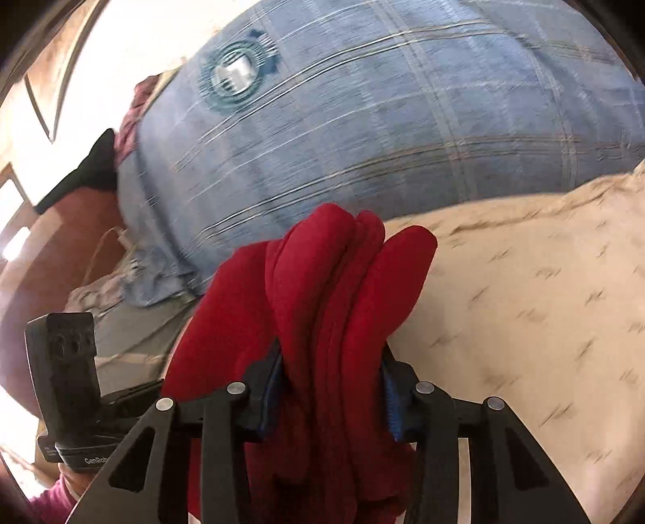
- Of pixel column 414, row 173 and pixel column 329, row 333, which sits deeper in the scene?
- Farther: pixel column 414, row 173
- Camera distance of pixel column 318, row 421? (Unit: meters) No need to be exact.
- About 0.09 m from the camera.
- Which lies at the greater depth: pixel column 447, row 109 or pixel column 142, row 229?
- Pixel column 142, row 229 sits farther back.
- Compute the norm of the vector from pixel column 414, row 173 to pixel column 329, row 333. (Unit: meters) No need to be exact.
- Best guess: 0.25 m.
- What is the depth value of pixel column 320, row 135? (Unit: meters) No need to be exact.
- Pixel column 320, row 135 sits about 0.29 m away.
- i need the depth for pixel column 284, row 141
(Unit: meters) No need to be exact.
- It's roughly 0.31 m from the lens.
